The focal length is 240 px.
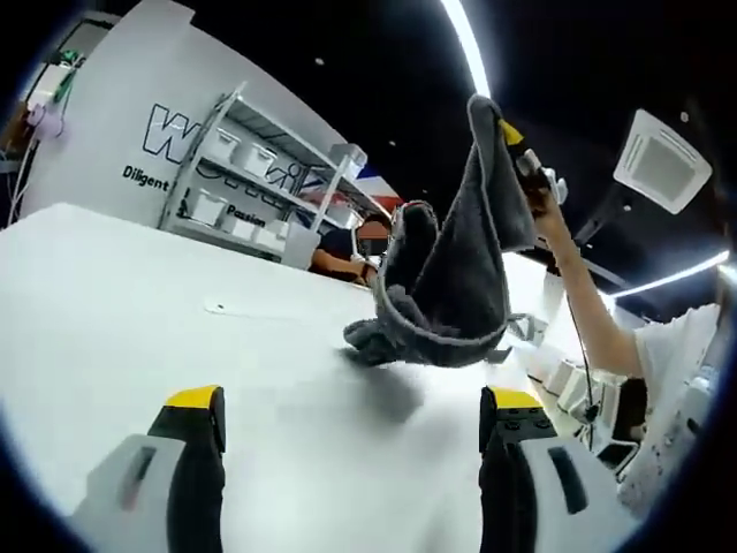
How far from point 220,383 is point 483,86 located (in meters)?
2.24

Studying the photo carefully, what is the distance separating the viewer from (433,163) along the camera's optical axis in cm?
336.3

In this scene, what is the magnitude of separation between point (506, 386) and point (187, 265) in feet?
2.74

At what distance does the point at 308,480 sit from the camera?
11.7 cm

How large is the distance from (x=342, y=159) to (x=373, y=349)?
287.7 cm

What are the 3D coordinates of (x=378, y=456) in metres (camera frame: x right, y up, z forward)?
(0.016, -0.151, 0.167)

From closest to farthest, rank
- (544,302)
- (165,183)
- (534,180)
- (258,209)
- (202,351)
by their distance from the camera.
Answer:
1. (202,351)
2. (534,180)
3. (165,183)
4. (258,209)
5. (544,302)

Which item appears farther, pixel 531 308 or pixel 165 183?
pixel 531 308

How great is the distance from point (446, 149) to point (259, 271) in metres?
3.15

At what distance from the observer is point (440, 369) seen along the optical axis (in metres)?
0.49

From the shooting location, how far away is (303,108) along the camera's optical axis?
8.177ft

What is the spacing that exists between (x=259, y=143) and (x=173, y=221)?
1.36 metres

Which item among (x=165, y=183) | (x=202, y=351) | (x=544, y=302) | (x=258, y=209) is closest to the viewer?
(x=202, y=351)

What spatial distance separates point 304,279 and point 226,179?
198.3 cm

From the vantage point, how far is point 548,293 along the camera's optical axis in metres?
4.80

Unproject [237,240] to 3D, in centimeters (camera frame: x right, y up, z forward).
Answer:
(-109.0, 34.9, 197.3)

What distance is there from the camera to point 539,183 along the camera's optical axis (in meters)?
0.28

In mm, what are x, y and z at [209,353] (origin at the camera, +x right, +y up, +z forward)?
(-157, -77, 211)

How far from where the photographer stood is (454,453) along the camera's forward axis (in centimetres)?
19.4

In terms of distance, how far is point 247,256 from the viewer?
944 mm

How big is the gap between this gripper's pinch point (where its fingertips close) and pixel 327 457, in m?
0.09

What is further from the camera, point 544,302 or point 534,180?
point 544,302

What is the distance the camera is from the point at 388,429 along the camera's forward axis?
0.705 ft

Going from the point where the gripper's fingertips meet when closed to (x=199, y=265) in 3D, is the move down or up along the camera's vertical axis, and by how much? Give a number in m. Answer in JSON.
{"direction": "up", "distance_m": 0.083}

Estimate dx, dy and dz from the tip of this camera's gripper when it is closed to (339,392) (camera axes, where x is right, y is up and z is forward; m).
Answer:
(-0.021, -0.079, 0.133)

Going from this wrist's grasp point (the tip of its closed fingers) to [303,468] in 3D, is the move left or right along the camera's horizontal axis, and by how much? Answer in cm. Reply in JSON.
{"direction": "left", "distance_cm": 3.6}
